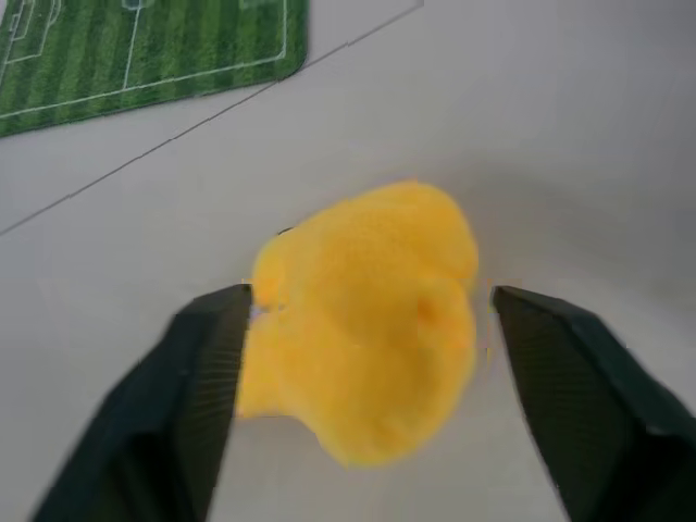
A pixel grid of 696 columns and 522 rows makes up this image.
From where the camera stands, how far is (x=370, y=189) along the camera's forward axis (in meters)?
0.179

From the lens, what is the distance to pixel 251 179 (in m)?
0.200

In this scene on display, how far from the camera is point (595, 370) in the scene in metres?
0.066

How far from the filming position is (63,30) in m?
0.287

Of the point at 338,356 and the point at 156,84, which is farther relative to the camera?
the point at 156,84

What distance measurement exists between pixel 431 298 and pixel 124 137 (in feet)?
0.673

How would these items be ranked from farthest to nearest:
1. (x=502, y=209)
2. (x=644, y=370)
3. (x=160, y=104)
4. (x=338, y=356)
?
(x=160, y=104) → (x=502, y=209) → (x=338, y=356) → (x=644, y=370)

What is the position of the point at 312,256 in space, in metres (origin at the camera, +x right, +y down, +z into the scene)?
(-0.010, -0.002, 0.123)

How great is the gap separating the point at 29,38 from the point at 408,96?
0.930 ft

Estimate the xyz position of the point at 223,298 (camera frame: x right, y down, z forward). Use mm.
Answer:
(-29, 9, 101)

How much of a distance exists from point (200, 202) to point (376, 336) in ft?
0.423

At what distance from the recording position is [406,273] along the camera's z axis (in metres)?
0.116

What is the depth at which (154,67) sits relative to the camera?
24.6 centimetres

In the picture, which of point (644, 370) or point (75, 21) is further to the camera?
point (75, 21)

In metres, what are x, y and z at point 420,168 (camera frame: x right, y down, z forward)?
(0.030, -0.039, 0.176)

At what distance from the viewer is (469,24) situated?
0.633 feet

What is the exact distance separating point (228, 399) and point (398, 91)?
15.6 centimetres

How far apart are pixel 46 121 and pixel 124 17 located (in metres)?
0.083

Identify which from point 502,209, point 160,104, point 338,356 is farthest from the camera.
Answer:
point 160,104

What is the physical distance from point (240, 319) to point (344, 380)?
32mm

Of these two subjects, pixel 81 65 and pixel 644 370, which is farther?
pixel 81 65

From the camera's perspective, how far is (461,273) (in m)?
0.126

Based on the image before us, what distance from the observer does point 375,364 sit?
0.113m
